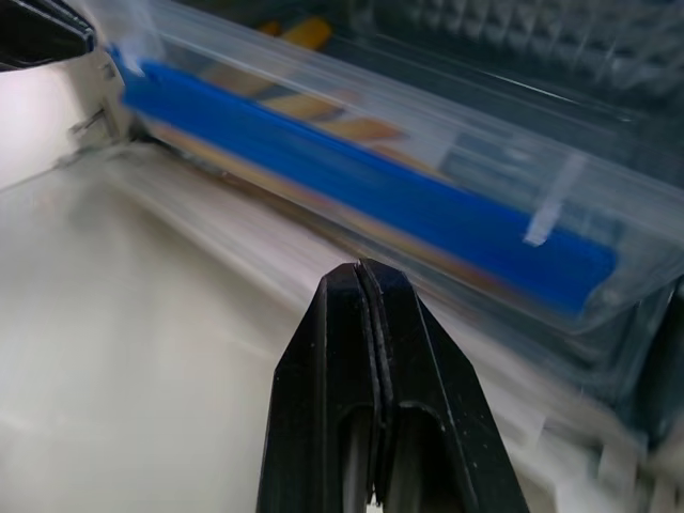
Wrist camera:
Operator: Which is nearer to us in this shot, the spot at <394, 314> or the spot at <162, 202>? Reply in plain English.
Robot: The spot at <394, 314> is closer to the camera.
Operator: Which is the far one, the spot at <355, 345> or the spot at <76, 211>? Reply in plain English.
Robot: The spot at <76, 211> lies farther out.
Operator: distance camera the spot at <309, 207>
[mm] Reply in plain English.
Robot: The depth is 180mm.
Operator: Let me know the depth of the spot at <383, 330>. [mm] Reply in plain English.
Robot: Close to 67mm.
Operator: Not the pixel distance, the real one: how far is the spot at <394, 314> from the spot at <355, 345> in mm? Reply in plain English.
Robot: Roughly 9mm.
Operator: Does the spot at <419, 324> sit beyond the 100mm mark from the camera?
Robot: no
Operator: How long would a straight line from the spot at <419, 324> to the spot at <383, 330> be in mm? Reply in plain English.
Robot: The distance is about 7mm.
